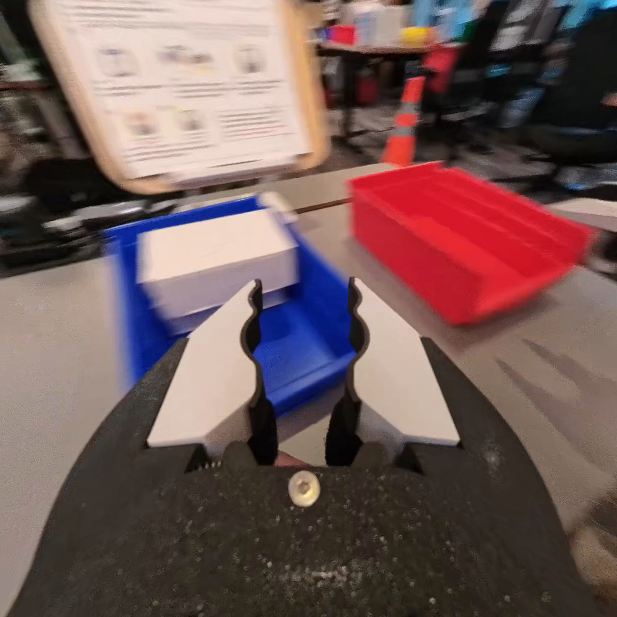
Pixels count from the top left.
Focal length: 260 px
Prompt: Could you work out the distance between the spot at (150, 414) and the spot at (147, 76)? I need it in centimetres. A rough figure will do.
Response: roughly 47 centimetres

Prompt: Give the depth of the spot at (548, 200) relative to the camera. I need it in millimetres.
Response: It's roughly 1831 millimetres from the lens.

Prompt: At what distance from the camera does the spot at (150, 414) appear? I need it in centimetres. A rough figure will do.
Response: The camera is 7 centimetres from the spot at (150, 414).

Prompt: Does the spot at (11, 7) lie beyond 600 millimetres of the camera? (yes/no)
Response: yes

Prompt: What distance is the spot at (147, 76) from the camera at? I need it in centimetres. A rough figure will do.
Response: It's roughly 35 centimetres from the lens.

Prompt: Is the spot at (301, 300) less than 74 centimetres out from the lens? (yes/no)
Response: yes

